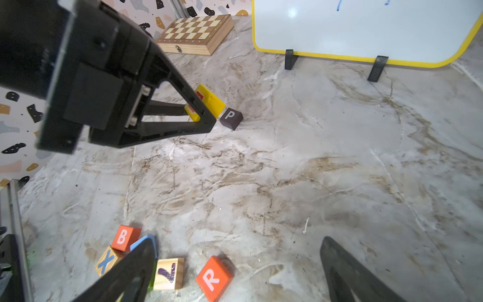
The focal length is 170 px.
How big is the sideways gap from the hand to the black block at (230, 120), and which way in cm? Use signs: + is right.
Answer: -1.5
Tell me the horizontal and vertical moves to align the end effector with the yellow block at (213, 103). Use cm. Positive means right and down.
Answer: -2.4, -5.3
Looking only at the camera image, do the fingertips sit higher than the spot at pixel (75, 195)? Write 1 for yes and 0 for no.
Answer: 0
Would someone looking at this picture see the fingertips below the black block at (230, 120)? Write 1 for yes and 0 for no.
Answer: 1
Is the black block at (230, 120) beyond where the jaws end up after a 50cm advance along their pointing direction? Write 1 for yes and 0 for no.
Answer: 0
